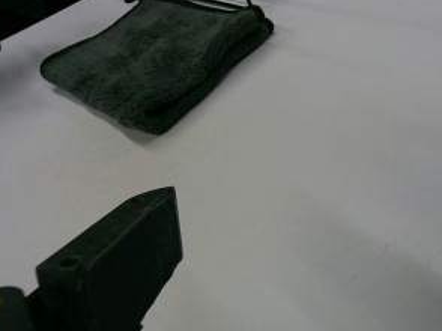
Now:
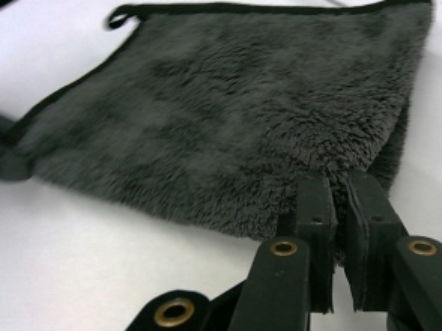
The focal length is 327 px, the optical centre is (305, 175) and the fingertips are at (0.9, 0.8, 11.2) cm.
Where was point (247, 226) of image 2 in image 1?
[134, 119]
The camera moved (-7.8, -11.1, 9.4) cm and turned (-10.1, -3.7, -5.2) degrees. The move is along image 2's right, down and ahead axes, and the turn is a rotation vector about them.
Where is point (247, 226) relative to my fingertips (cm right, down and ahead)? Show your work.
Same point in image 1: (134, 119)
Lens distortion: small
Without the rotation = (134, 119) rotated by (10.1, 3.7, 5.2) degrees = (161, 45)
Parallax in y = 45 − 226 = -181 px
Pixels from centre = 45 − 175 = -130 px
Depth = (focal length × move down − pixels from centre × move ahead) / parallax = (327 × (-11.1) − (-130) × 9.4) / (-181) = (-3629.7 − (-1222)) / (-181) = -2407.7 / (-181) = 13.3 cm
Right of the camera = (x − centre x) × depth / focal length = (247 − 305) × 13.3 / 327 = -2.4 cm
Down from the camera = (y − centre y) × depth / focal length = (226 − 175) × 13.3 / 327 = 2.1 cm
From the fingertips = (right, down, depth) − fingertips = (-2.4, 2.1, 13.3) − (0.9, 0.8, 11.2) = (-3.3, 1.3, 2.1) cm
Between the fingers? no
